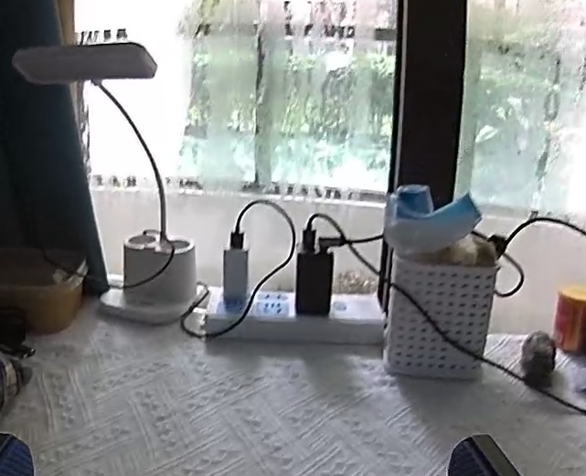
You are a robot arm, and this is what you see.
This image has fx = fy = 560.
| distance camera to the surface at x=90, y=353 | 49.5 centimeters |
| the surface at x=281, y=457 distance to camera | 37.6 centimeters |
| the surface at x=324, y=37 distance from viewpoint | 58.8 centimeters |
